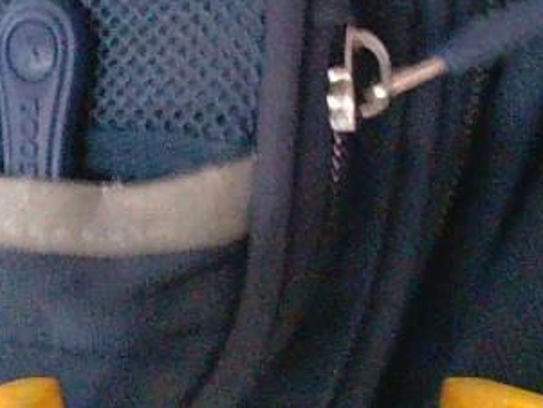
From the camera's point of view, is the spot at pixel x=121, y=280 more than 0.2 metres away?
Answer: no
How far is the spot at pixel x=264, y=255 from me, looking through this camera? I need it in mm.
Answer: 93 millimetres
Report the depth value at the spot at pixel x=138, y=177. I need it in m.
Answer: 0.091 metres
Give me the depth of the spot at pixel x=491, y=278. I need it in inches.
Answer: 4.2 inches
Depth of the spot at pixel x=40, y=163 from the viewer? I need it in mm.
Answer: 91 millimetres
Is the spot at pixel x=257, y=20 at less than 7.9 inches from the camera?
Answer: yes
